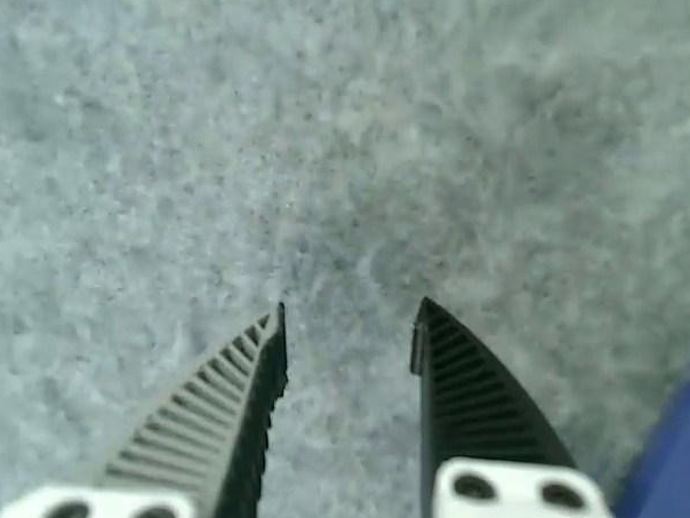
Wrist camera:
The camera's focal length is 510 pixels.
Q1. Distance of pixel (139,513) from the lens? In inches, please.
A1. 2.7 inches

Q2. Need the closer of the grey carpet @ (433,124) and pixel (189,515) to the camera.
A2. pixel (189,515)

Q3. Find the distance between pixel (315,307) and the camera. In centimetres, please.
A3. 13.6 centimetres

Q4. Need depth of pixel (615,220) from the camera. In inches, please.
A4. 5.1 inches

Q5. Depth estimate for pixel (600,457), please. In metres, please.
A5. 0.144 metres

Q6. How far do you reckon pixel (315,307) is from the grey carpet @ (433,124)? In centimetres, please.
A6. 5.5 centimetres

